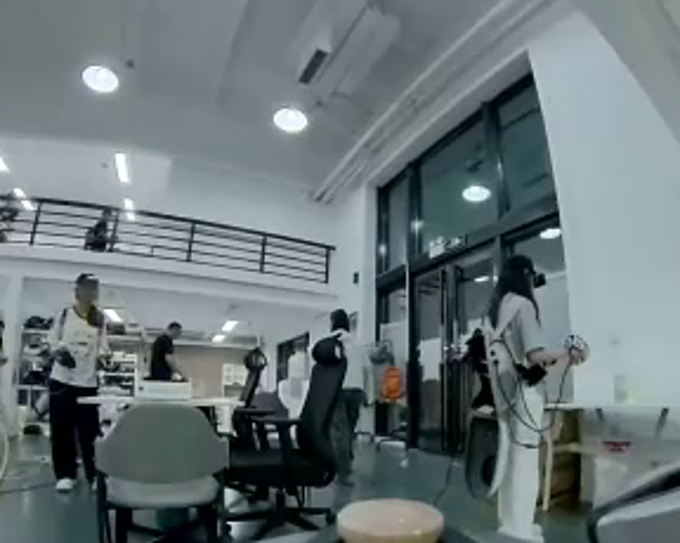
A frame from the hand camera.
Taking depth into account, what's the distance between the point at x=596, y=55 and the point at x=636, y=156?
~1.25 meters.
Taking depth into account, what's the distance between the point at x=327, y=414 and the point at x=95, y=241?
~5.25 meters.
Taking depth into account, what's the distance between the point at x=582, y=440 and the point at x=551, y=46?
~3.94 meters.
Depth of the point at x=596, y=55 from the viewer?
~2.76 meters.
